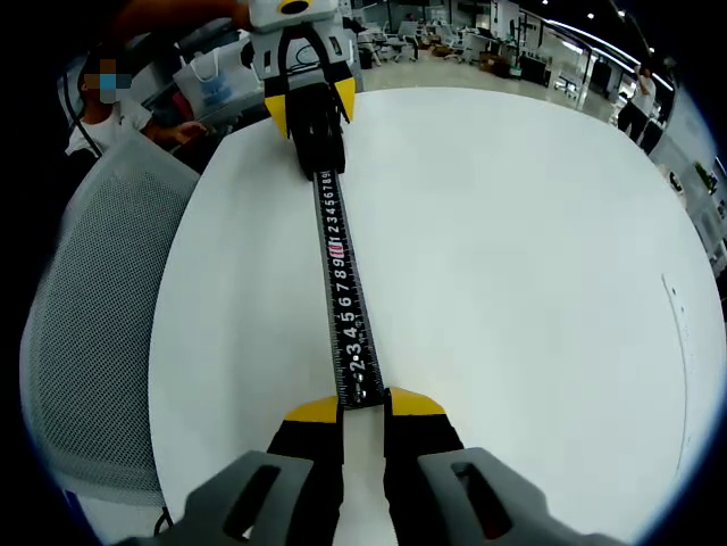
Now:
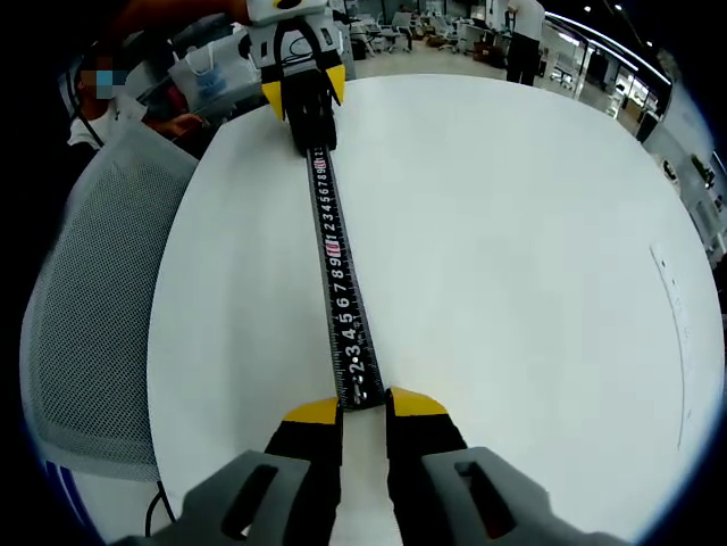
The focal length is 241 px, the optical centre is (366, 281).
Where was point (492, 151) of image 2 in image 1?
[505, 170]
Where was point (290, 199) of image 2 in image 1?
[295, 221]
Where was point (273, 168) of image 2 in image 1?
[277, 186]
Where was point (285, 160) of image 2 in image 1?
[290, 179]
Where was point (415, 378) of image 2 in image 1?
hidden
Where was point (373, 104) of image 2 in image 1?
[381, 117]
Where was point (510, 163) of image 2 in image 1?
[523, 183]
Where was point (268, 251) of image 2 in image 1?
[273, 278]
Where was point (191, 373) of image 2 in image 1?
[194, 400]
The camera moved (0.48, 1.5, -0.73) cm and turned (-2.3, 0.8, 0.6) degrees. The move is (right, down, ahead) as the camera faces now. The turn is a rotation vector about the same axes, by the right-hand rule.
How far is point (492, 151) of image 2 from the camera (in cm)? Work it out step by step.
Same point in image 1: (505, 170)
Lens distortion: too large to triangulate
Estimated depth ≈ 20.4 cm
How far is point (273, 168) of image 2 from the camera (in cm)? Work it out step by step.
Same point in image 1: (277, 186)
Lens distortion: too large to triangulate
Estimated depth ≈ 22.3 cm
